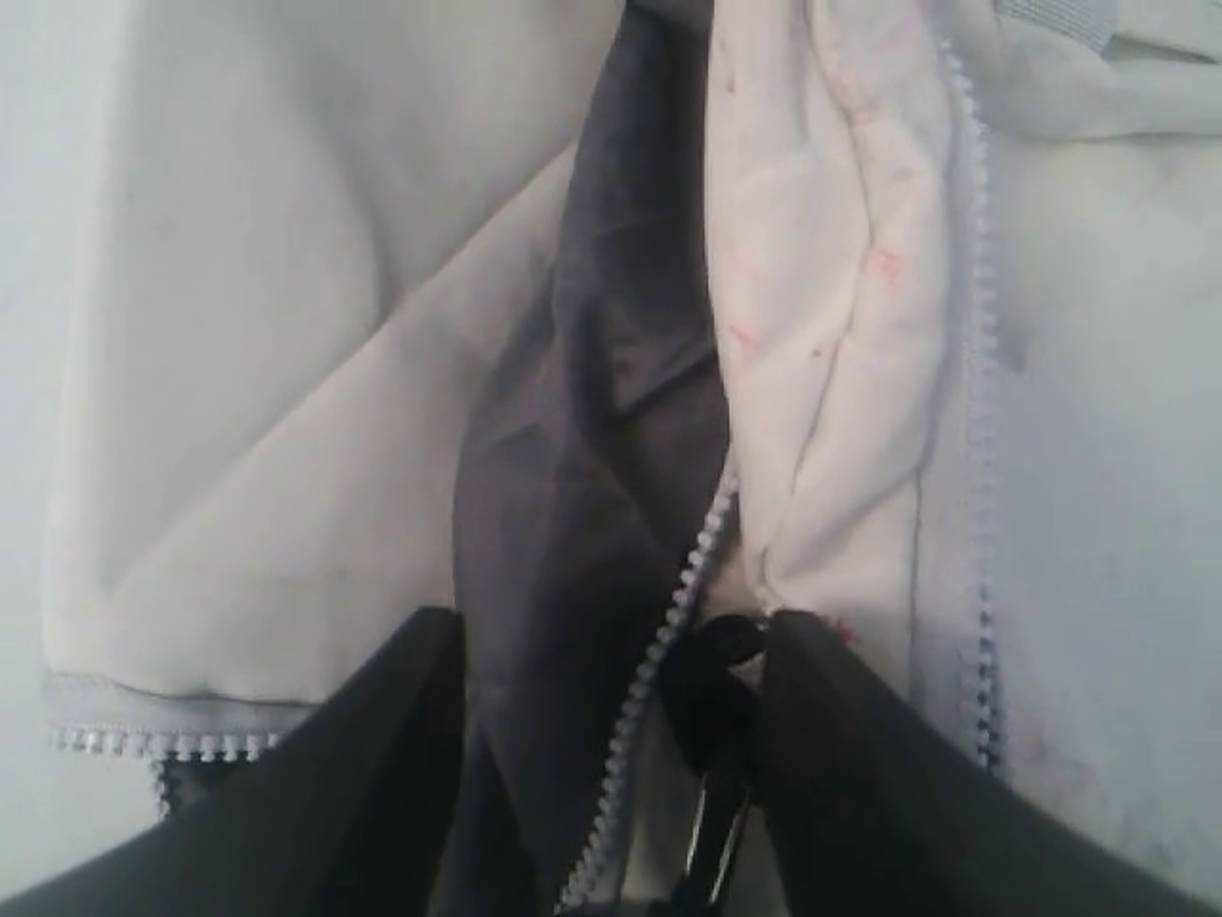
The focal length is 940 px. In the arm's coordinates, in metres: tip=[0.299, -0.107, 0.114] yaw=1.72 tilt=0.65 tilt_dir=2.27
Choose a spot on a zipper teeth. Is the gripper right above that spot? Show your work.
Zipper teeth: pixel (701, 562)
Spot straight below the gripper: (537, 625)
Gap right in the picture ≈ 0.024 m
Gap up in the picture ≈ 0.009 m
Picture right, in the arm's axes = (cos(yaw), sin(yaw)) = (cos(1.72), sin(1.72)) = (-0.149, 0.989)
Picture up, in the arm's axes = (-sin(yaw), cos(yaw)) = (-0.989, -0.149)
Move = gap right × picture right + gap up × picture up = 0.024 × (-0.149, 0.989) + 0.009 × (-0.989, -0.149) = (-0.012, 0.022) m
Goal = tip + move = (0.299, -0.107) + (-0.012, 0.022) = (0.287, -0.085) m
Distance to move = √((-0.012)² + 0.022²) = 0.025 m
Lined up (within 0.02 m)? 0.025 ≥ 0.02, so no
